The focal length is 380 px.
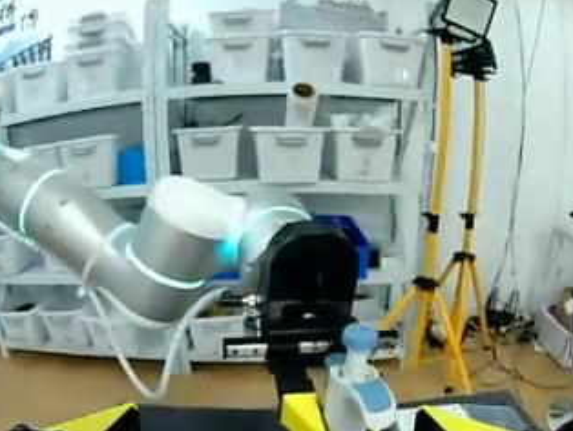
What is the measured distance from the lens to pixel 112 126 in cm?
196.9

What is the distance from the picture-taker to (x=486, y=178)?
2.127 m

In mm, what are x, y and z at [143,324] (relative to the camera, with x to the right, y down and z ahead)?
(-165, 121, 408)

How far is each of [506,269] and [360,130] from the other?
155.1cm

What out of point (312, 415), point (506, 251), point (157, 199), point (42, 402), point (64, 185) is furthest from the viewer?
point (506, 251)

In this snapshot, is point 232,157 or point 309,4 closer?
point 232,157

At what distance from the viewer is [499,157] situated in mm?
2104

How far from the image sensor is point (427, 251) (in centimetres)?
159.2

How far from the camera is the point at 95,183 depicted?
1582mm

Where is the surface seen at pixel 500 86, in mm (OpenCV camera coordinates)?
(1298, -838, 2017)

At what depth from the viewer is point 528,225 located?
221.7 centimetres

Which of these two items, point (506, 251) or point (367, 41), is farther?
point (506, 251)

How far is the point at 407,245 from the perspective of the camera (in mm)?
2042

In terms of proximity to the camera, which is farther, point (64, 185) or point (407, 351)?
point (407, 351)

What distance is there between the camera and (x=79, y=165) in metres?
1.529

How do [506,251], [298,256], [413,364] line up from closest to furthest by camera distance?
[298,256] → [413,364] → [506,251]

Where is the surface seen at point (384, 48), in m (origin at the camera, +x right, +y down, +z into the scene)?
(0.406, -0.717, 1.489)

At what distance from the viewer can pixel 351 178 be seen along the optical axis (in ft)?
5.340

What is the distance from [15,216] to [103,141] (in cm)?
124.1

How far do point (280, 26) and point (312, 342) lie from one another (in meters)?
2.036

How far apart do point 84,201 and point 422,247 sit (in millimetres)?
1533

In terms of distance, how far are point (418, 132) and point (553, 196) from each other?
3.820 feet

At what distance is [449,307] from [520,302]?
669 millimetres
